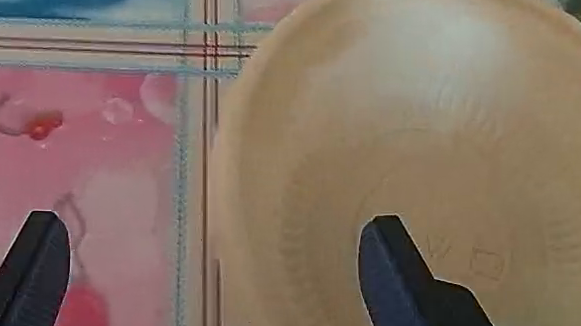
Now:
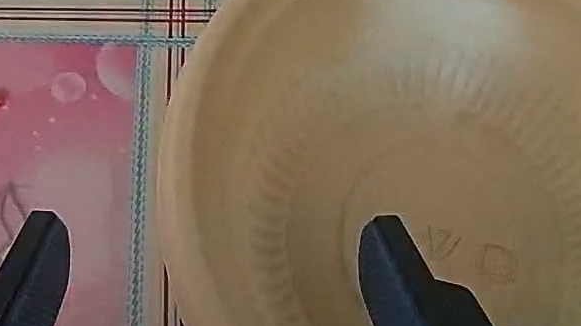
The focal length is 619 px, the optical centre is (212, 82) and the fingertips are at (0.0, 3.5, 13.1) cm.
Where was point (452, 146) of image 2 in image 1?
[450, 164]
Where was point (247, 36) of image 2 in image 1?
[278, 75]
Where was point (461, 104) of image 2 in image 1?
[461, 134]
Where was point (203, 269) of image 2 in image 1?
[239, 266]
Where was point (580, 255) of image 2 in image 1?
[559, 258]
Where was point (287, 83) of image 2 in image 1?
[312, 114]
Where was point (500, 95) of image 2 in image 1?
[492, 124]
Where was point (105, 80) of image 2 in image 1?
[149, 106]
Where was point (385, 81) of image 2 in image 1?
[395, 114]
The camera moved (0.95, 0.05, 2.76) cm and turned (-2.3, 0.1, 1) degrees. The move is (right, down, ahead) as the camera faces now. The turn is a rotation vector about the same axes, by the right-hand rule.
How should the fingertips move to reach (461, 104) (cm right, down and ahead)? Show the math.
Same point in image 1: (461, 134)
Lens distortion: too large to triangulate
Depth by eye ~ 16.5 cm
Right of the camera ~ 7.0 cm
Down from the camera ~ 0.6 cm
Offset = (right, down, depth) - fingertips = (7.0, 0.6, 16.5) - (0.0, 3.5, 13.1) = (7.0, -2.9, 3.4) cm
Between the fingers? no
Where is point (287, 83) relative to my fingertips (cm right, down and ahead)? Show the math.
Same point in image 1: (312, 114)
Lens distortion: small
Corrected for the turn = (312, 114) rotated by (2.3, -0.1, -1) degrees = (311, 87)
Shift in x = 311 - 287 = 24 px
Pixels from centre = 311 - 212 = 99 px
Depth = (focal length * move right - pixels from centre * move ahead) / shift = (619 * 0.95 - 99 * 2.76) / 24 = (588.05 - 273.24) / 24 = 314.81 / 24 = 13.1 cm
Right of the camera = (x - centre x) * depth / focal length = (287 - 212) * 13.1 / 619 = 1.6 cm
Down from the camera = (y - centre y) * depth / focal length = (83 - 82) * 13.1 / 619 = 0.0 cm
Offset = (right, down, depth) - fingertips = (1.6, 0.0, 13.1) - (0.0, 3.5, 13.1) = (1.6, -3.5, 0.0) cm
Between the fingers? no
